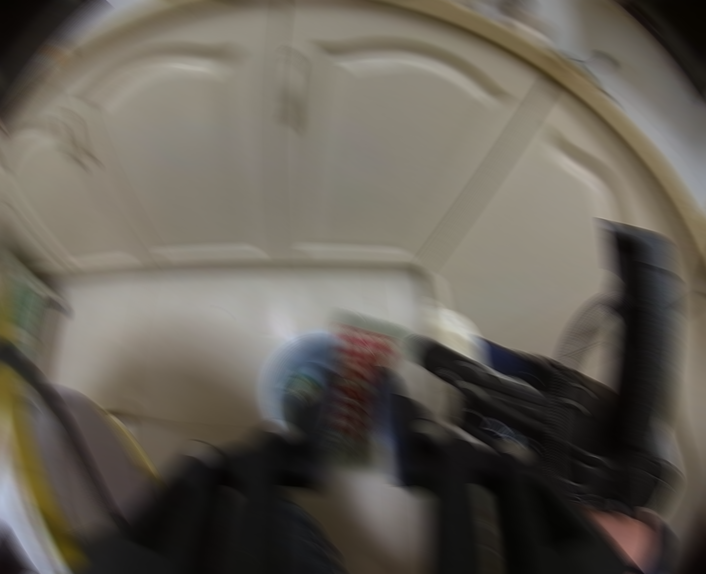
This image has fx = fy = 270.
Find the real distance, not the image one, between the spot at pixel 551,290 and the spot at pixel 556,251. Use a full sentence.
The spot at pixel 551,290 and the spot at pixel 556,251 are 0.071 m apart.
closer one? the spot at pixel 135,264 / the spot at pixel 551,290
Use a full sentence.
From the camera's viewpoint, the closer of the spot at pixel 135,264 and the spot at pixel 551,290 is the spot at pixel 551,290.
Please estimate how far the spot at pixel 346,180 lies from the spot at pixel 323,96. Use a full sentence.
The estimated distance from the spot at pixel 323,96 to the spot at pixel 346,180 is 0.210 m.
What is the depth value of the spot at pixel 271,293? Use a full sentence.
The z-distance from the camera to the spot at pixel 271,293 is 0.861 m.
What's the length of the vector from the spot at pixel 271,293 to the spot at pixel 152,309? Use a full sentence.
A string stretched from the spot at pixel 271,293 to the spot at pixel 152,309 would measure 0.418 m.
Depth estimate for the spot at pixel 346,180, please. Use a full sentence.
The spot at pixel 346,180 has a depth from the camera of 0.551 m.
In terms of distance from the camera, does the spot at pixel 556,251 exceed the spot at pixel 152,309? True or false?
false
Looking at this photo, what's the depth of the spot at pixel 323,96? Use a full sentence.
The camera sees the spot at pixel 323,96 at a depth of 0.354 m.
